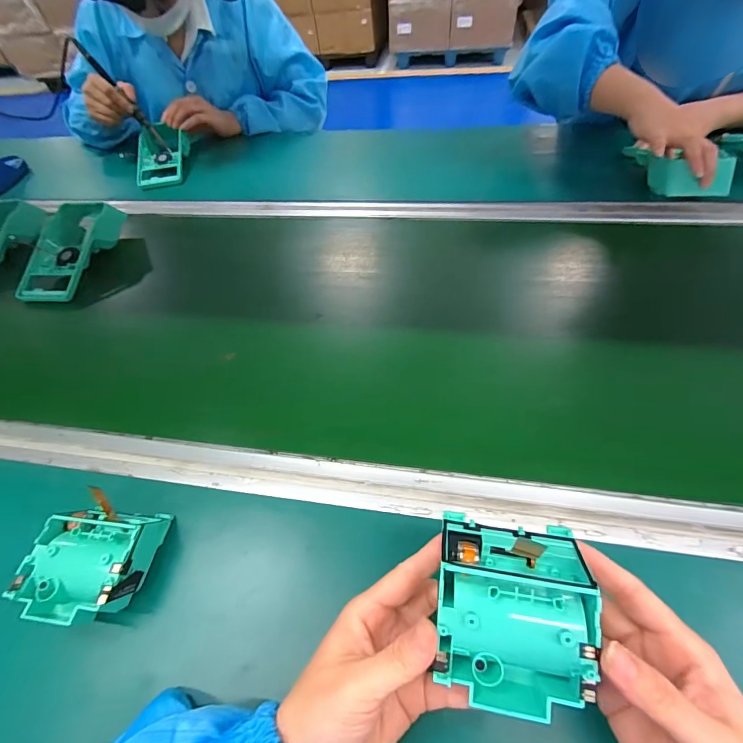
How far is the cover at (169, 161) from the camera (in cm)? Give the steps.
Opposite edges: (161, 123), (161, 187)
Real size ≈ 12.4 cm
Size in the image = 187 − 123 = 64 px
Focal length ≈ 380 px
Depth = focal length × real size ÷ size in the image = 380 × 12.4 ÷ 64 = 73.6 cm
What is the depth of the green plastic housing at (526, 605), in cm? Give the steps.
Opposite edges: (518, 529), (519, 719)
Real size ≈ 9.9 cm
Size in the image = √((519 − 518)² + (719 − 529)²) = 190 px
Depth = focal length × real size ÷ size in the image = 380 × 9.9 ÷ 190 = 19.8 cm
